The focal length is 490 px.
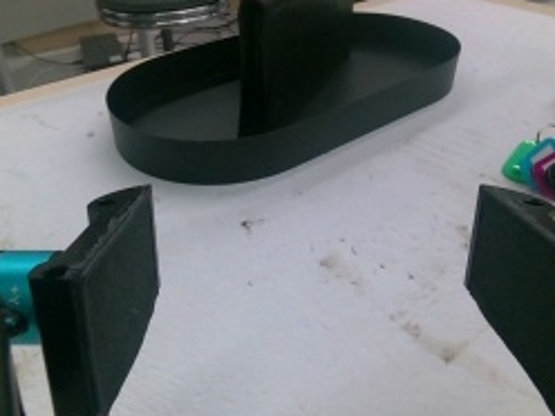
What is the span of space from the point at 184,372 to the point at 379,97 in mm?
222

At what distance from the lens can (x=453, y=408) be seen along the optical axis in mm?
176

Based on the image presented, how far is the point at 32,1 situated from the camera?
5.264 feet

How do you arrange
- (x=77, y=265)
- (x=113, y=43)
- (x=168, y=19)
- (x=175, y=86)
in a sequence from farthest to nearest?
1. (x=113, y=43)
2. (x=168, y=19)
3. (x=175, y=86)
4. (x=77, y=265)

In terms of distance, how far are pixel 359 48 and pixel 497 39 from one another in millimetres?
147

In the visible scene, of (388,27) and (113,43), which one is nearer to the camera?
(388,27)

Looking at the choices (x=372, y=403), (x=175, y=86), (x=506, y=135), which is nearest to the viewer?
(x=372, y=403)

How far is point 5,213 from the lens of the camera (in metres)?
0.274

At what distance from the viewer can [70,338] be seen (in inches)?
2.84

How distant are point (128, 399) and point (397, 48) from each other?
38.9 cm

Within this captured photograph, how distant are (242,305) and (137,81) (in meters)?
0.222

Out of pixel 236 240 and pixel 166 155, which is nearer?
pixel 236 240

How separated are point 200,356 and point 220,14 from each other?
111.5 cm

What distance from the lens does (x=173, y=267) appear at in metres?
0.236

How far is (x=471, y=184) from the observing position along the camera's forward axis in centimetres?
28.8

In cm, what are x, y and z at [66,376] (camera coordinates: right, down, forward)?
(-3.3, 2.6, 7.4)

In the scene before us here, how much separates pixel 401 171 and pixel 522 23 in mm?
349

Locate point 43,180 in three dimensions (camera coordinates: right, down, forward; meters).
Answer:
(-0.147, -0.018, 0.302)

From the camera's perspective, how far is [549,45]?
47.4cm

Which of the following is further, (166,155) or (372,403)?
(166,155)

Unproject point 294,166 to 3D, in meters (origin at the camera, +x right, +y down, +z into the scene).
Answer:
(0.010, -0.026, 0.305)

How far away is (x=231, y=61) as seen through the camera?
1.371 feet

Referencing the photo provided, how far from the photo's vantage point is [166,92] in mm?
387
